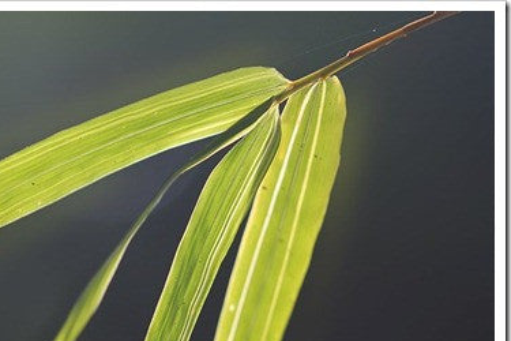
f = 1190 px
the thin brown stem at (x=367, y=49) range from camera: 0.25 meters
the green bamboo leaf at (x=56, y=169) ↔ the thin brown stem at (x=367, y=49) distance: 0.07 meters
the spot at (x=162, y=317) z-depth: 0.24 meters
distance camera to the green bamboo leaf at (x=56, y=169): 0.26 meters
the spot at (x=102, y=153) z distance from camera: 0.27 meters
